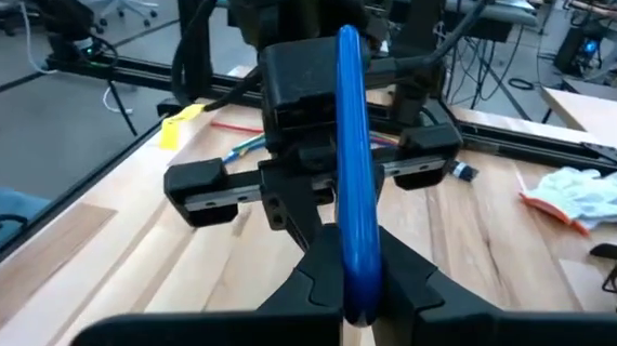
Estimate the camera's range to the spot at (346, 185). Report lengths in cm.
9.3 cm or so.
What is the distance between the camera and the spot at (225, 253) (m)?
The depth is 0.347 m.
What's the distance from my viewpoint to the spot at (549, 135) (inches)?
Estimated at 25.3 in.
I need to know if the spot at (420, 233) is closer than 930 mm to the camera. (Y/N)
Y
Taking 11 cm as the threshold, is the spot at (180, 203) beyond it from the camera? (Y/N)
Y
